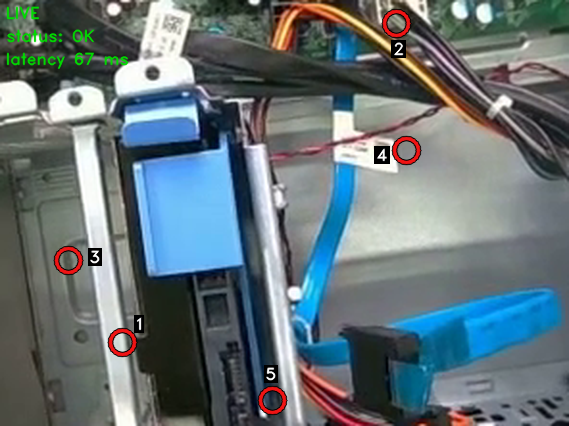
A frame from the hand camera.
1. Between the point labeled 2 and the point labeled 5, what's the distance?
~6.0 inches
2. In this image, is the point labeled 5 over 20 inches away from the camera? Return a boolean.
False
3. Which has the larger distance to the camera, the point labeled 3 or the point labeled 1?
Looks like the point labeled 3.
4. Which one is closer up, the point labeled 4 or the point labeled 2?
The point labeled 2 is in front.
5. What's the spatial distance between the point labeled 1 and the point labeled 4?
approx 7.4 inches
